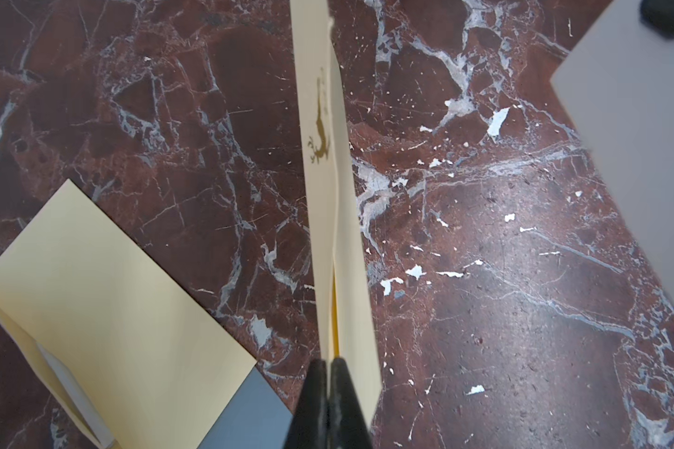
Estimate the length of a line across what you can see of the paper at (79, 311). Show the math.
Actual span ≈ 21.8 cm
Edges: (11, 245), (205, 432)
Span in the image = √((205 − 11)² + (432 − 245)²) = 269 px
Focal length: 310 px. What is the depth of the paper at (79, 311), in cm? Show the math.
Depth = focal length × actual span / span in the image = 310 × 21.8 / 269 = 25.1 cm
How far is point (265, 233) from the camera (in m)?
0.251
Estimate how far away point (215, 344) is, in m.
0.234
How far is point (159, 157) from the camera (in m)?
0.272
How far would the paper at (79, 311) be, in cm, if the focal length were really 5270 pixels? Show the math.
Depth = focal length × actual span / span in the image = 5270 × 21.8 / 269 = 427.1 cm
